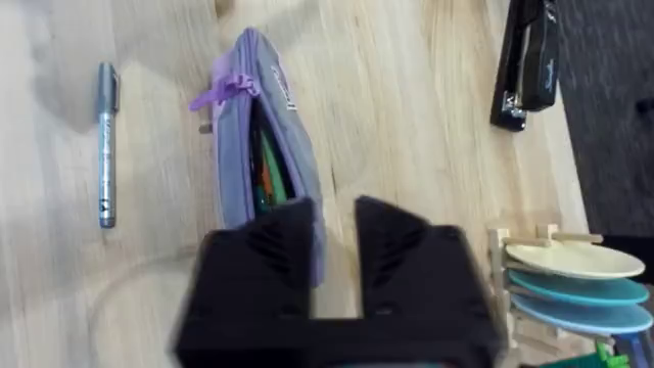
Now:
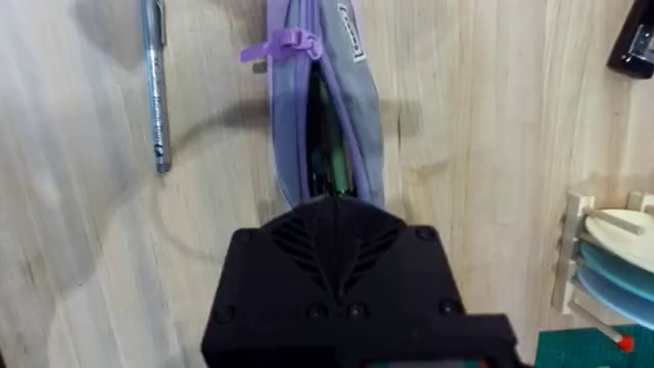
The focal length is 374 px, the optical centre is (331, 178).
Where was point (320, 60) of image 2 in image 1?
[258, 97]
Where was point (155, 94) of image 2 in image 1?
[105, 151]
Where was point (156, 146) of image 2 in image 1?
[102, 201]
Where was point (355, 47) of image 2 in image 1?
[287, 99]
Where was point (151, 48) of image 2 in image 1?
[105, 112]
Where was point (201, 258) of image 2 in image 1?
[141, 321]
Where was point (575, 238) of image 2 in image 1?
[503, 268]
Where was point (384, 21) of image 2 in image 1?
[311, 91]
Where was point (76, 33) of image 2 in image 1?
[32, 102]
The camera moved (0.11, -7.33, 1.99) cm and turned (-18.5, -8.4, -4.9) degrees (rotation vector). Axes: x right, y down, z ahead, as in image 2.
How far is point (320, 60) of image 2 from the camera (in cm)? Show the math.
In image 1: (258, 97)
Lens distortion: small
With the camera's turn undone = (258, 97) rotated by (18.5, 8.4, 4.9) degrees = (322, -46)
Disparity in y = -46 - 60 = -106 px
Pixels from centre = -46 - 178 = -224 px
Depth = (focal length × move down - pixels from centre × move ahead) / disparity = (374 × (-7.33) - (-224) × 1.99) / (-106) = (-2741.42 - (-445.76)) / (-106) = -2295.66 / (-106) = 21.7 cm
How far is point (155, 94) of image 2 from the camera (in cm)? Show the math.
In image 1: (105, 151)
Lens distortion: small
With the camera's turn undone = (105, 151) rotated by (18.5, 8.4, 4.9) degrees = (167, 11)
Disparity in y = 11 - 94 = -83 px
Pixels from centre = 11 - 178 = -167 px
Depth = (focal length × move down - pixels from centre × move ahead) / disparity = (374 × (-7.33) - (-167) × 1.99) / (-83) = (-2741.42 - (-332.33)) / (-83) = -2409.09 / (-83) = 29.0 cm
